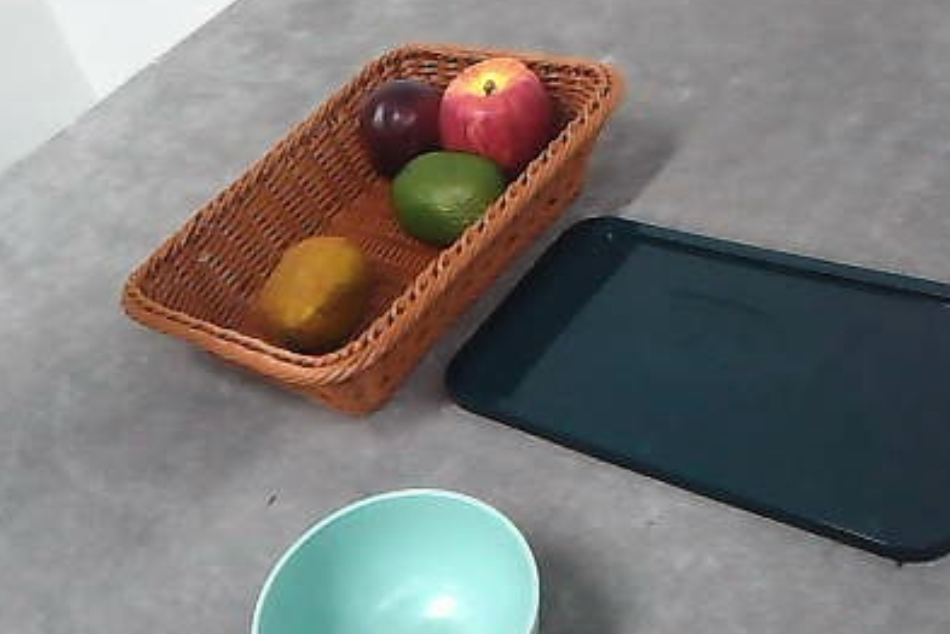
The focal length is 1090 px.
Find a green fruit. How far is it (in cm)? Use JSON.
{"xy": [445, 197], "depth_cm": 63.0}
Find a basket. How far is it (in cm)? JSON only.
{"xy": [199, 279], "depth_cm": 66.9}
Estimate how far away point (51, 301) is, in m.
0.766
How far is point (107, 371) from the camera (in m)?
0.692
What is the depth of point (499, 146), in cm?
64.6
